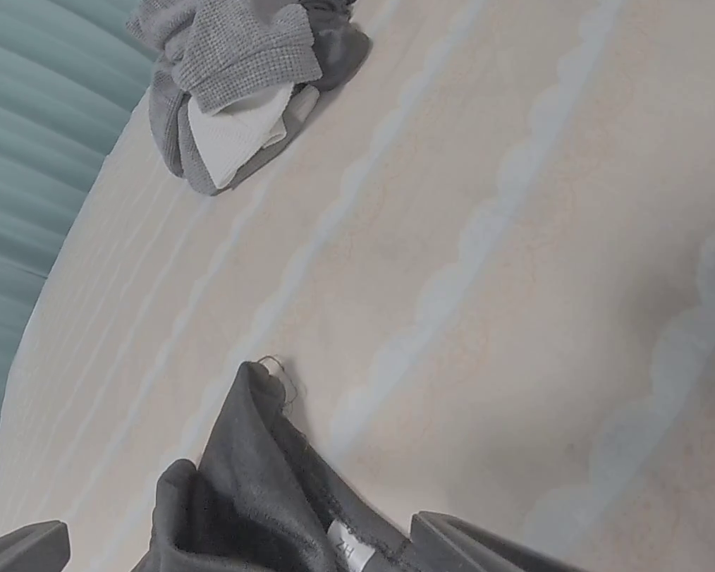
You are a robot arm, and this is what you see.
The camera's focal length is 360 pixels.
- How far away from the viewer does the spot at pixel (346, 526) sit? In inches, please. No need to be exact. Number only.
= 5
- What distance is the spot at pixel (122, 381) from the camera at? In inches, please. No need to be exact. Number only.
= 11
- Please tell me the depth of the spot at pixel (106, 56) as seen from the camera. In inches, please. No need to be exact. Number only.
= 39
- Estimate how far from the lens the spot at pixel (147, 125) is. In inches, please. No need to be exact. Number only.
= 25
